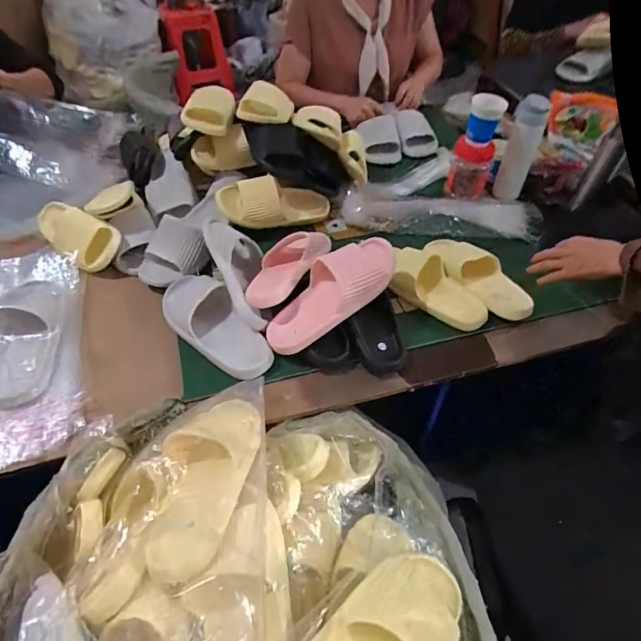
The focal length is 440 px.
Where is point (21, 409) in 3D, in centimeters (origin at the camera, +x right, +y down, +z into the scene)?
(-47.3, 14.1, 69.7)

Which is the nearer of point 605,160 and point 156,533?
point 156,533

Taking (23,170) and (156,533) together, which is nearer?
(156,533)

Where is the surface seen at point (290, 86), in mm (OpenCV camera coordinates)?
(-86, -681, 1286)

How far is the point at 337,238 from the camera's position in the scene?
3.278 ft

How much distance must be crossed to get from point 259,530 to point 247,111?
2.752ft

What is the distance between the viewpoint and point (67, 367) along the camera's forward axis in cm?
73.2

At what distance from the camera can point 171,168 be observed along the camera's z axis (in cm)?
104.3

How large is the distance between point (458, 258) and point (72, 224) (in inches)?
32.18

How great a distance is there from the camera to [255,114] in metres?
0.954

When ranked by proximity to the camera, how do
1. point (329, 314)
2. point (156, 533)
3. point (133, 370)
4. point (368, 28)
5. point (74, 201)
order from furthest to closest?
point (368, 28), point (74, 201), point (133, 370), point (329, 314), point (156, 533)

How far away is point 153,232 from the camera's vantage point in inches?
34.93

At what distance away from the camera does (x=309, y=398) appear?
712 millimetres

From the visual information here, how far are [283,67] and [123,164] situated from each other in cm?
56.3

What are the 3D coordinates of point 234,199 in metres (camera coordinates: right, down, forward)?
(-0.174, -0.247, 0.898)

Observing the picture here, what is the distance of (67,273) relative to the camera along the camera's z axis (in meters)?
0.878

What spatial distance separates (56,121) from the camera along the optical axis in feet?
4.105

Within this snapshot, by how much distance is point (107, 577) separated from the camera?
1.461 ft

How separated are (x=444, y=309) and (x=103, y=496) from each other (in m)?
0.608

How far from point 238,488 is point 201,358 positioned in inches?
11.18

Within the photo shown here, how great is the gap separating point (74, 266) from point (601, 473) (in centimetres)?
116.2

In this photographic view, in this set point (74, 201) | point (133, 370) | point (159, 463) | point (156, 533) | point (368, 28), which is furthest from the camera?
point (368, 28)

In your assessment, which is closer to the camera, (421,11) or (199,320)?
(199,320)
